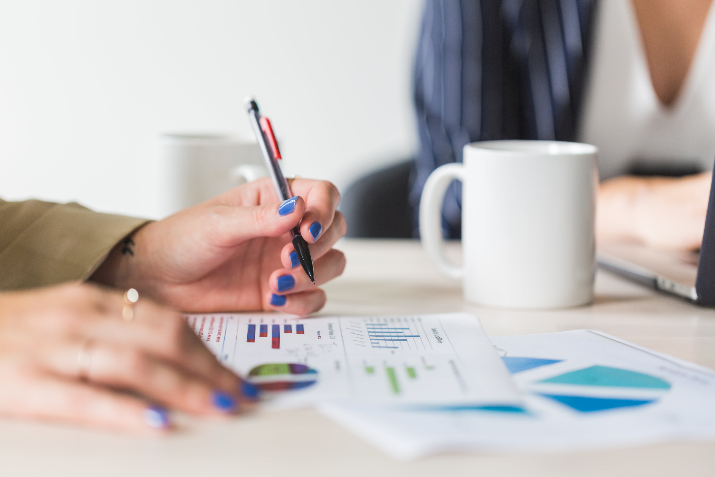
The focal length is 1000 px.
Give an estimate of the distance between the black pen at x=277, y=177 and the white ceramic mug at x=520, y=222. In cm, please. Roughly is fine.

16cm.

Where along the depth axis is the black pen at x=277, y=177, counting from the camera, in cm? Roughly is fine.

64cm.

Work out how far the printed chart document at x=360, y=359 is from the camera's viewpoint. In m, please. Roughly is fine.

0.53m.

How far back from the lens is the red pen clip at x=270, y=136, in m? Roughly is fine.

0.66m.

